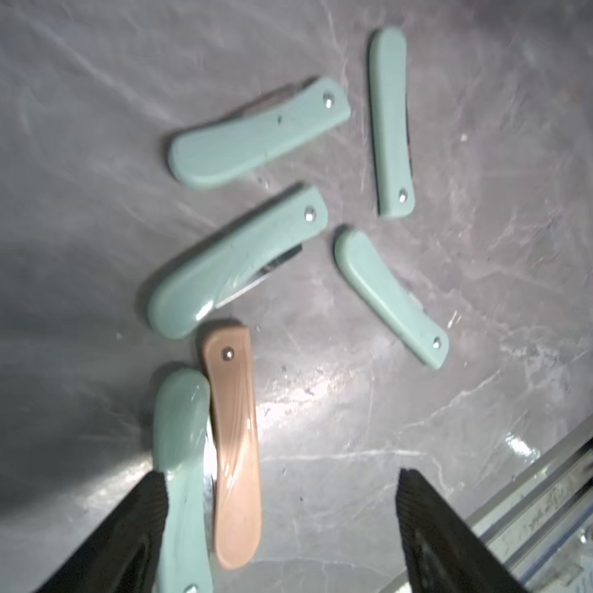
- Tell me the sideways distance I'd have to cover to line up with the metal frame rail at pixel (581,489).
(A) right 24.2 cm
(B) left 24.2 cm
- A
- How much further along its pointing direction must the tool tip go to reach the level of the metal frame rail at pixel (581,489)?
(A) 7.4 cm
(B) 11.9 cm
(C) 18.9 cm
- B
